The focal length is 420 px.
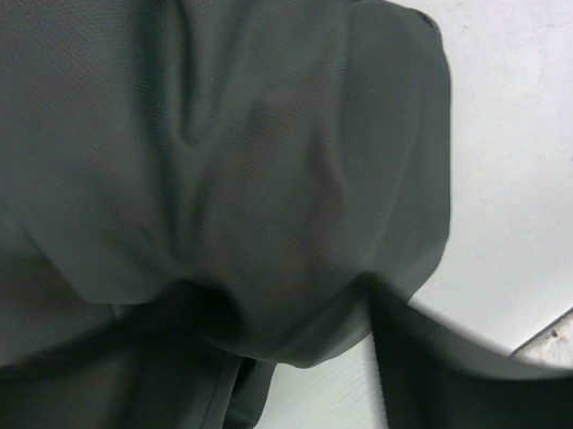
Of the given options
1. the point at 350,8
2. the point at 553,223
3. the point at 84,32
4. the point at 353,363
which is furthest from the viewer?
the point at 553,223

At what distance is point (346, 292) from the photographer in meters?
0.137

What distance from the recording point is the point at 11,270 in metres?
0.152

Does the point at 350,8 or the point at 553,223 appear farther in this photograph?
the point at 553,223

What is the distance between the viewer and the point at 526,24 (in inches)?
9.46

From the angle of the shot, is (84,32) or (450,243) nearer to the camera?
(84,32)

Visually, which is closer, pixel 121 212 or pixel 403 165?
pixel 121 212

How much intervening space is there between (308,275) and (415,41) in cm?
10.3

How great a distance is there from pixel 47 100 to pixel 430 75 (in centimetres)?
13.8

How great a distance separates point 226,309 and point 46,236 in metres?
0.063

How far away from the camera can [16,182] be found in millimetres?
134

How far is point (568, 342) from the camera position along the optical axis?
272 millimetres

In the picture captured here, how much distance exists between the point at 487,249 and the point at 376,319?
0.178m

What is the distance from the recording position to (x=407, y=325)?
0.097 meters

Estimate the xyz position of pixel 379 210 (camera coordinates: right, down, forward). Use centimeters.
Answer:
(3.2, -0.1, 14.2)

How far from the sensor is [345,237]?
13.5 cm

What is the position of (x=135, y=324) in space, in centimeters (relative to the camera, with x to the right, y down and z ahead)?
(-3.6, 2.6, 10.1)

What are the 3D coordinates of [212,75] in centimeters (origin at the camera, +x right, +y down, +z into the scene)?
(-2.3, -4.3, 13.3)

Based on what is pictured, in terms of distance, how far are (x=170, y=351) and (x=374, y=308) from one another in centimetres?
5.7

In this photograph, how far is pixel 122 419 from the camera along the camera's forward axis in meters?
0.083

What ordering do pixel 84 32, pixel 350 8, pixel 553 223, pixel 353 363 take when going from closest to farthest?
pixel 84 32, pixel 350 8, pixel 353 363, pixel 553 223

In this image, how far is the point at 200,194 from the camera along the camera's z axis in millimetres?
132

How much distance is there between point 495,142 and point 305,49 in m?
0.156
